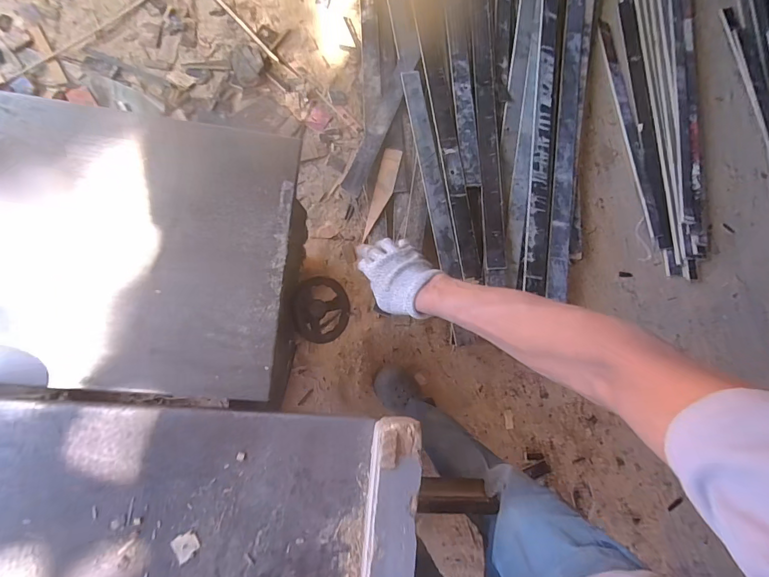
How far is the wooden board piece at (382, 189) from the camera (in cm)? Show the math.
Endpoints: (390, 148), (365, 242)
True size: about 33.5 cm
Size in pixels = sqrt((390 - 365)^2 + (242 - 148)^2) = 97 px
Focal length: about 390 px
Distance from the camera = focal length * true size / size in pixels = 390 * 33.5 / 97 = 134.7 cm
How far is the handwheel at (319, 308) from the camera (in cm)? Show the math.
Endpoints: (320, 276), (320, 344)
True size: about 12.5 cm
Size in pixels = 344 - 276 = 68 px
Distance from the camera = focal length * true size / size in pixels = 390 * 12.5 / 68 = 71.7 cm
